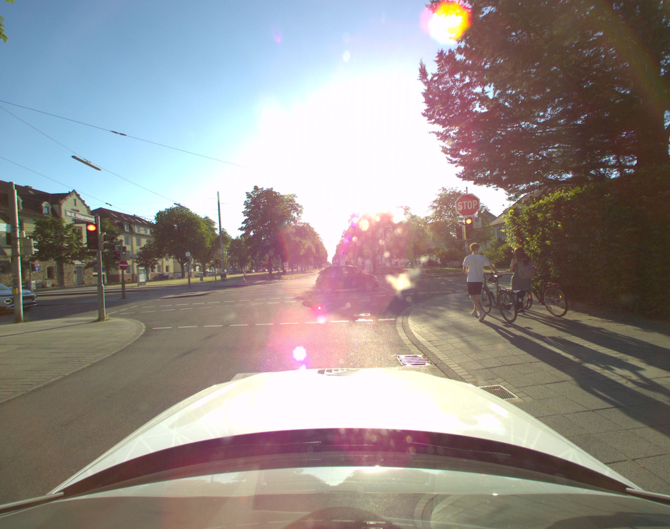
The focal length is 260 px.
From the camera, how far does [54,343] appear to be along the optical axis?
5.52 metres

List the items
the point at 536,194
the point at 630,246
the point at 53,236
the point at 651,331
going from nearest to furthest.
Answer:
the point at 651,331 → the point at 630,246 → the point at 536,194 → the point at 53,236

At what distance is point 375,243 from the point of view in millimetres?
35051

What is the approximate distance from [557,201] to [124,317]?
545 inches

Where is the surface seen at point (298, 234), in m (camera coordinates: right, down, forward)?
(-6.52, -5.20, 46.34)

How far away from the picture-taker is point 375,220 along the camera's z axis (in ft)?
112

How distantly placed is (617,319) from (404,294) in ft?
25.4

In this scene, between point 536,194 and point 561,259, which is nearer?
point 561,259

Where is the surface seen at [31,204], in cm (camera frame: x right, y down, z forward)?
(-4922, -951, 4296)

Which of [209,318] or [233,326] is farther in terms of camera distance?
[209,318]

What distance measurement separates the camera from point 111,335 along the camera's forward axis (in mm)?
6300

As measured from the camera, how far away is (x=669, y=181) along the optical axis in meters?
4.48

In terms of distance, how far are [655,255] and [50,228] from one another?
50912 millimetres

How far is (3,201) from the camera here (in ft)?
128

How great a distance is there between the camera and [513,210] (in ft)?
29.4

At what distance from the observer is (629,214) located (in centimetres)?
503

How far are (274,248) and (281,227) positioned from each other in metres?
4.36

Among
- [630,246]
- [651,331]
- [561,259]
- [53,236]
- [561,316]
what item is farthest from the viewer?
[53,236]

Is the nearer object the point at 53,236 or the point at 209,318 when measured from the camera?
the point at 209,318

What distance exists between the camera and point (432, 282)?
1796 cm

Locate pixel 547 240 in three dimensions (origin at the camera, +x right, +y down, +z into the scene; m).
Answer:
(5.55, -0.61, 6.91)

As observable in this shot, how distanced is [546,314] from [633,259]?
1.86 meters

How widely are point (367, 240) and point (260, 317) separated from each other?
3081cm
